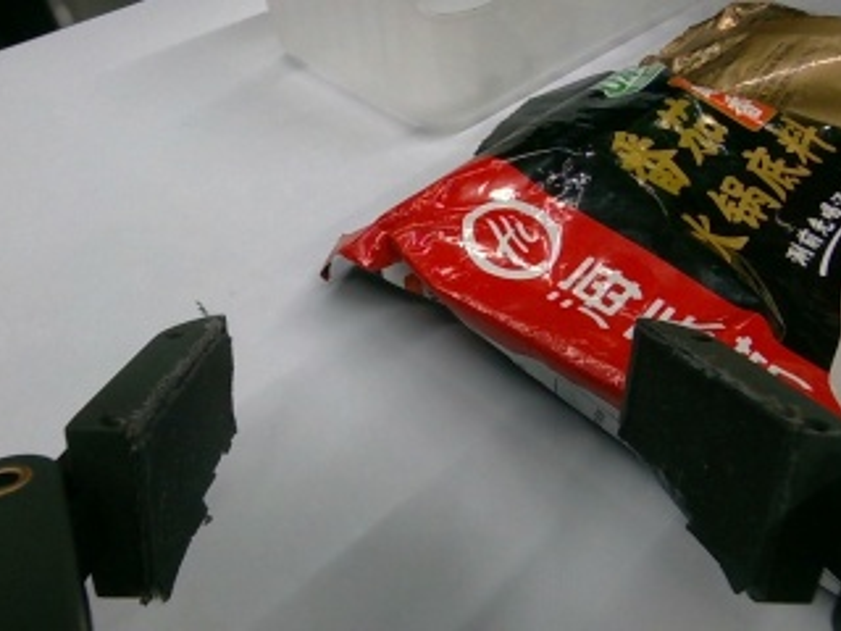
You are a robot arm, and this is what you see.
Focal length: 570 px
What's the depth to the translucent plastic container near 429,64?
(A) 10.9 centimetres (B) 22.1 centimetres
(B)
